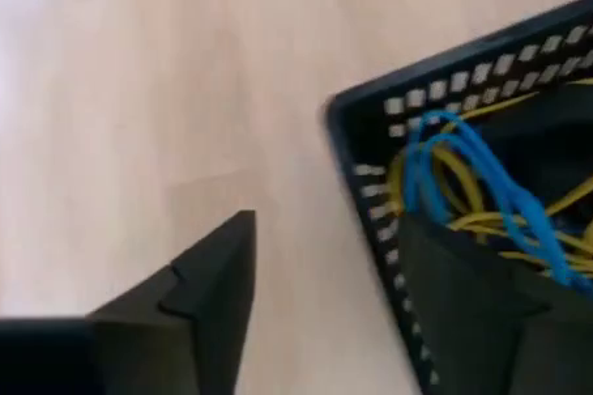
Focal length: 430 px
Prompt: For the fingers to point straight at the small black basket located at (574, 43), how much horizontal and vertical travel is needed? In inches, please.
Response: 2.8 inches to the right and 1.7 inches up.

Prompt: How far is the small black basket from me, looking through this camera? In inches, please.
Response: Maybe 4.8 inches.

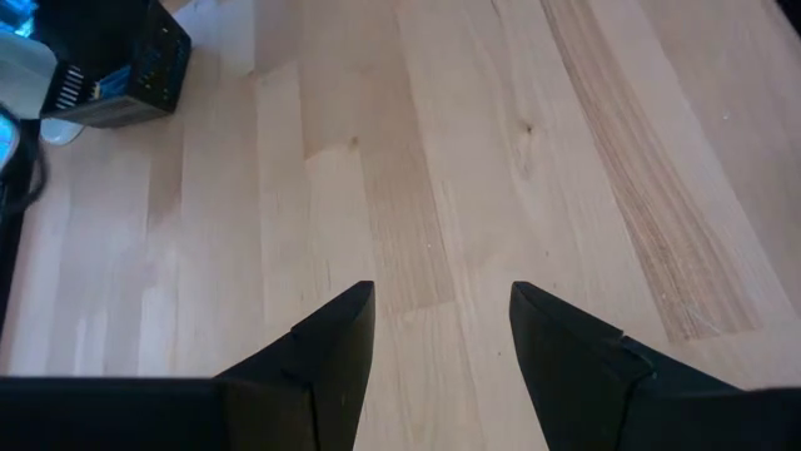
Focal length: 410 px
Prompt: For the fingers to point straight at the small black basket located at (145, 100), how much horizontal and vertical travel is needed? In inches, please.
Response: 10.0 inches to the left and 1.6 inches up.

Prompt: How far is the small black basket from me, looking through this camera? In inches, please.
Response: Maybe 14.8 inches.

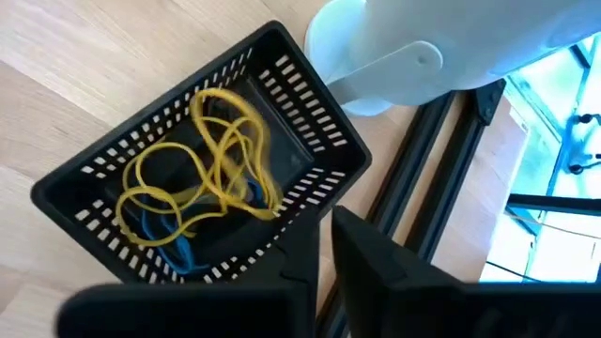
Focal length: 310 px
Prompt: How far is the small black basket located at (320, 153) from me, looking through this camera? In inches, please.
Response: Maybe 9.4 inches.

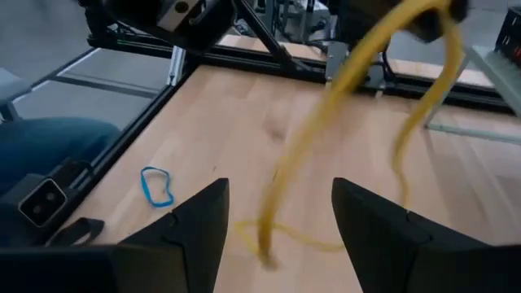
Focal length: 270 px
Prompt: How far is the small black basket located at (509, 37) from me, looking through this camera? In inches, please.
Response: Maybe 14.0 inches.

